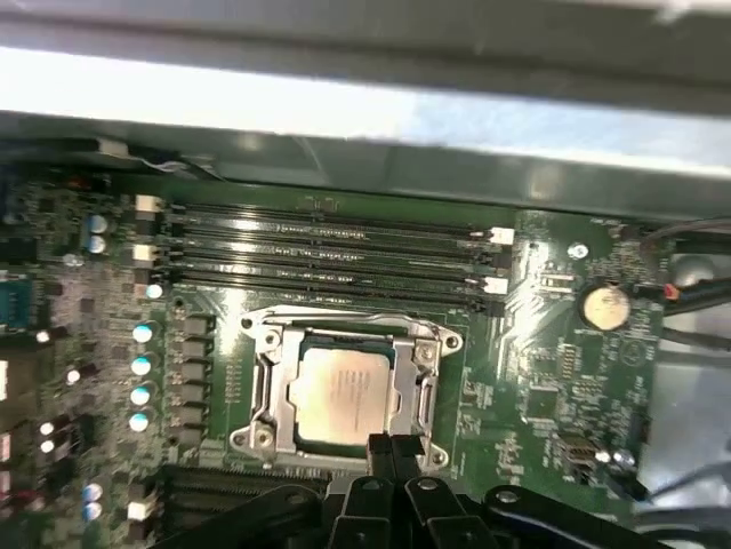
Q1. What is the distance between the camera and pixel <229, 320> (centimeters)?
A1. 21.1 cm

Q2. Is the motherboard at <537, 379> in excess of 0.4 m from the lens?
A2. no

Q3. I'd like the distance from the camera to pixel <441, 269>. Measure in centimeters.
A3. 20.5 cm

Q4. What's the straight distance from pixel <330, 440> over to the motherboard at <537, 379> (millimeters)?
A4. 101 mm

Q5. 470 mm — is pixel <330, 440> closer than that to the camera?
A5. yes

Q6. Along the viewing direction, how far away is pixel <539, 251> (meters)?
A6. 0.207 m

